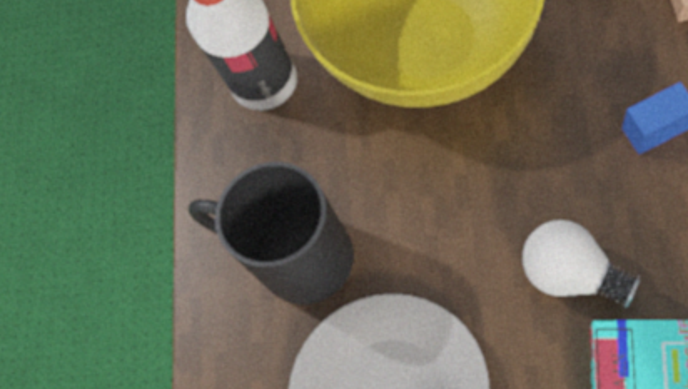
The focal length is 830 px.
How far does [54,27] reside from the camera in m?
1.778

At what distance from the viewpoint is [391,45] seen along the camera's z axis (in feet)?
2.342

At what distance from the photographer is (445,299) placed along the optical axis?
2.051 ft

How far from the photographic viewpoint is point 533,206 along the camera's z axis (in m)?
0.639

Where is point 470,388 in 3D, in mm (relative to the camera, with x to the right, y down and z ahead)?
(90, 139, 584)

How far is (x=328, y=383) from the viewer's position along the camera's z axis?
0.612 metres

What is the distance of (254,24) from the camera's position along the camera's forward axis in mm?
631

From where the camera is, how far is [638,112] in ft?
2.019

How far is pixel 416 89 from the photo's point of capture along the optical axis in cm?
68.9

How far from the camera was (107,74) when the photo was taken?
171.2cm
